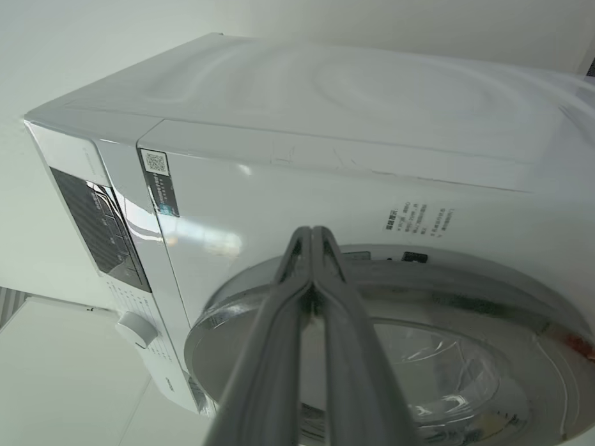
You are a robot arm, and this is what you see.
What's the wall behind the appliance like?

Plain and pale

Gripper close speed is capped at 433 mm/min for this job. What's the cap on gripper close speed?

Gripper close speed is capped at 433 mm/min.

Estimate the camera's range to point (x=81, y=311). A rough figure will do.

164 cm

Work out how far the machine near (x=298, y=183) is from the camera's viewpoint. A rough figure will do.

25 cm

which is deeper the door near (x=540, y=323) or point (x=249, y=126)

point (x=249, y=126)

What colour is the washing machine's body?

The washing machine's body is white.

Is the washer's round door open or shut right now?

Shut

